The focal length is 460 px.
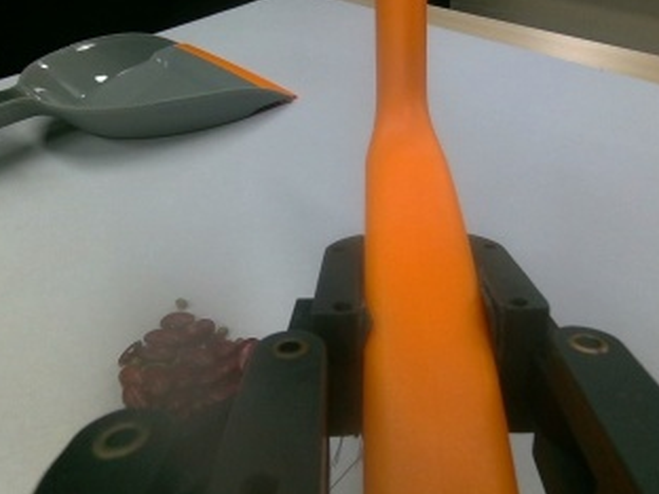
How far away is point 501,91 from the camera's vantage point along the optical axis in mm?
308

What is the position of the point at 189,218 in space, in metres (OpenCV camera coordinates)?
(-0.073, -0.015, 0.248)

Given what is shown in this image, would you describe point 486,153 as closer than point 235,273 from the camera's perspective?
No

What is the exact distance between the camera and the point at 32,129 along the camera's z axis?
1.158ft

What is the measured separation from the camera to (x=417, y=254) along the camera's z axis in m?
0.089

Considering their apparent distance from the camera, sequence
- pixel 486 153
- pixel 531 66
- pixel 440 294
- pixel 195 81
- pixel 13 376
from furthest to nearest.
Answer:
pixel 195 81 → pixel 531 66 → pixel 486 153 → pixel 13 376 → pixel 440 294

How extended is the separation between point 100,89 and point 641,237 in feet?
1.295

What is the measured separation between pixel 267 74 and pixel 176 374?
0.909 ft

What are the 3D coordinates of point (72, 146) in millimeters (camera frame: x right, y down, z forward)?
(-174, -69, 327)

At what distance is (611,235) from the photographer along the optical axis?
197 millimetres

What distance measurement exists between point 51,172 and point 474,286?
30.4 cm

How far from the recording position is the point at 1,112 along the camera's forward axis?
0.984 ft

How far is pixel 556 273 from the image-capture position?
0.608 feet

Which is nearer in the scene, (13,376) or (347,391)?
(347,391)

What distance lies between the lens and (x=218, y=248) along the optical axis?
0.227m

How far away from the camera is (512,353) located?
7.5 cm

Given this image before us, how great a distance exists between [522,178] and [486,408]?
19.4cm

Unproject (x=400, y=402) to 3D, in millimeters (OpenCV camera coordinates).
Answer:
(11, 24, 70)

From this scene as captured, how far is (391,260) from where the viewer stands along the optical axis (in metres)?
0.089

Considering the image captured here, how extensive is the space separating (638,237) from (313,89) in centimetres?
24.4

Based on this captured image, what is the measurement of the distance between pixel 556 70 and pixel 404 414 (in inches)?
13.10

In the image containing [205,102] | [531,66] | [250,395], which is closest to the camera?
[250,395]

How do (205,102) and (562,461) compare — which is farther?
(205,102)
